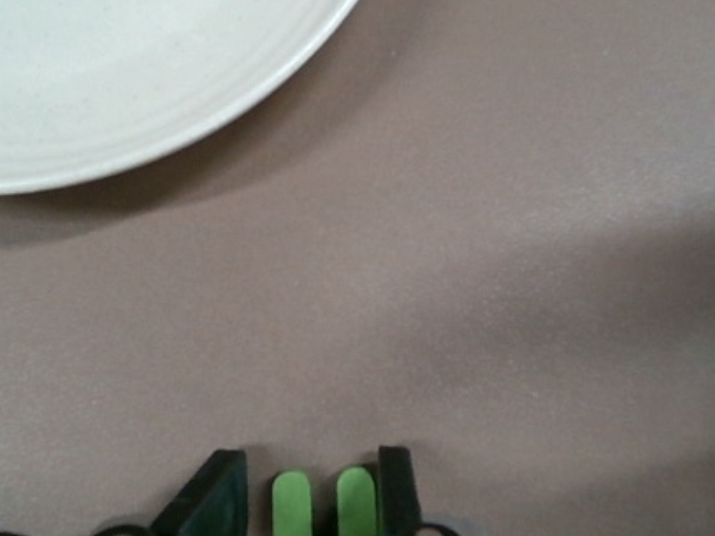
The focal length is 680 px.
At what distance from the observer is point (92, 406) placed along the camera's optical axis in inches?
6.25

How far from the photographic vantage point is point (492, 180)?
0.17 metres

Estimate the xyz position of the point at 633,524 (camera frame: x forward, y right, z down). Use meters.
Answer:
(0.160, 0.064, 0.060)

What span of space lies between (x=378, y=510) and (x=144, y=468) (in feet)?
0.18

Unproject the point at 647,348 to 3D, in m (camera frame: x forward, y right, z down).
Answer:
(0.168, 0.071, 0.020)

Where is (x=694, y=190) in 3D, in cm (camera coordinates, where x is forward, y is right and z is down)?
(17.6, 8.7, -2.0)

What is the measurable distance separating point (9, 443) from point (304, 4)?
0.13 meters

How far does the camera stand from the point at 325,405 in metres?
0.16

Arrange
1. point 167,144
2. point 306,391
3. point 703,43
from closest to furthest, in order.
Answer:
point 167,144 → point 306,391 → point 703,43

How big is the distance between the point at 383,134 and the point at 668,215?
7.6cm

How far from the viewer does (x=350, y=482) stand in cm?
15.4

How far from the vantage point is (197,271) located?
0.17 meters

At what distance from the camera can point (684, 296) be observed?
171mm

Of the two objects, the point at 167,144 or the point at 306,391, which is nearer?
the point at 167,144

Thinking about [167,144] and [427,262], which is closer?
[167,144]

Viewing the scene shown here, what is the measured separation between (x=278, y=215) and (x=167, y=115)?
0.118 ft

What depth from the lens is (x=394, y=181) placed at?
0.564 ft

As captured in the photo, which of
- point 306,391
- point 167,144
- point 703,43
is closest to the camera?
point 167,144

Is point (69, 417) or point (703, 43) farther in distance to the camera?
point (703, 43)

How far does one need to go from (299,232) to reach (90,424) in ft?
0.22

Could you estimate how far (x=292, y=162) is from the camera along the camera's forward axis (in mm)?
172

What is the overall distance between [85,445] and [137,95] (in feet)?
0.28

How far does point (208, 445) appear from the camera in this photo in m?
0.16
